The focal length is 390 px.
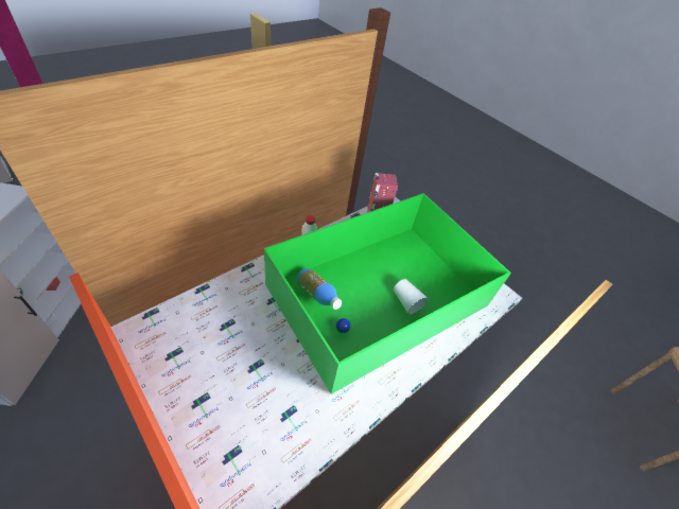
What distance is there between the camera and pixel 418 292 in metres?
1.166

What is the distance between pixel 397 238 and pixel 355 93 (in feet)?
1.850

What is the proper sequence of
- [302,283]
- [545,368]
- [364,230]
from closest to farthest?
1. [302,283]
2. [364,230]
3. [545,368]

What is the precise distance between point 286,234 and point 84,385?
3.932ft

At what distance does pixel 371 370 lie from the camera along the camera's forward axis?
1.048 meters

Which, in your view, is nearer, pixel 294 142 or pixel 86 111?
pixel 86 111

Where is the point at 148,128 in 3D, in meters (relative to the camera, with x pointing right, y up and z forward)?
(-0.512, 0.336, 1.031)

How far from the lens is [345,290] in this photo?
1.229 m

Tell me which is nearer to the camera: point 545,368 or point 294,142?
point 294,142

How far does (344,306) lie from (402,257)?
0.308 metres

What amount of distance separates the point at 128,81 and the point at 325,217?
1.043m

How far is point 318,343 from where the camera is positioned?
0.944 meters

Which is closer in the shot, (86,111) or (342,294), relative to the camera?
(86,111)

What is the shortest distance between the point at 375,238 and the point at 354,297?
255 mm

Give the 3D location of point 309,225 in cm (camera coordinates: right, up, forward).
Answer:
(-9.6, 9.3, 122.9)

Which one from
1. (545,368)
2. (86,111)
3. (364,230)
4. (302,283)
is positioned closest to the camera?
(86,111)

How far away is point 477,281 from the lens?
1251 millimetres

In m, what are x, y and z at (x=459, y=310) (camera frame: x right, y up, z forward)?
(0.346, -0.160, 1.109)

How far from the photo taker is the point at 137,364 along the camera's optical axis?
0.994 meters

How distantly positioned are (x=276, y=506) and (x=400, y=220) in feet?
3.042

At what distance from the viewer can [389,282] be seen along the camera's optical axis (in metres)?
1.270

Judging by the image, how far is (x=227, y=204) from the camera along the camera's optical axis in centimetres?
138.6

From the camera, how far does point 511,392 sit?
6.698ft
